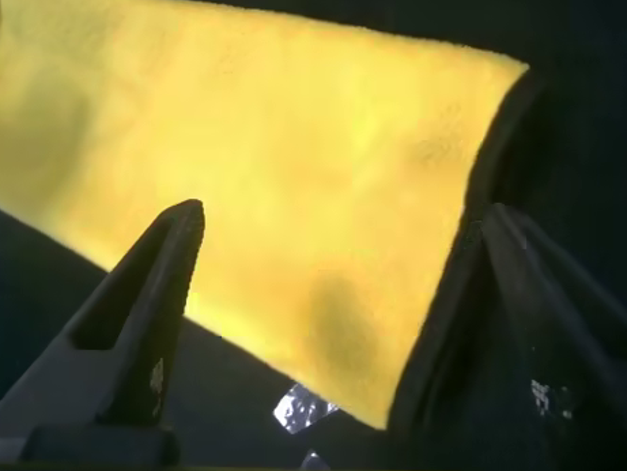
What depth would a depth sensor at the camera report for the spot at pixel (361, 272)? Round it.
Depth: 18 centimetres.
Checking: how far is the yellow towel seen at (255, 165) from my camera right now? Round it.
19 centimetres from the camera.
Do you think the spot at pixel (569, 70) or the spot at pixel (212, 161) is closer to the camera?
The spot at pixel (569, 70) is closest.
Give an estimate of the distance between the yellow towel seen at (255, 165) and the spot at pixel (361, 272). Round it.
That's roughly 7 centimetres.
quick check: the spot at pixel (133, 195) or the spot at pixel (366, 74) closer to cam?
The spot at pixel (366, 74), I think.
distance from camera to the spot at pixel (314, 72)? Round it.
The spot at pixel (314, 72) sits about 18 centimetres away.
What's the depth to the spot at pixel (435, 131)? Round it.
Maybe 16 centimetres.
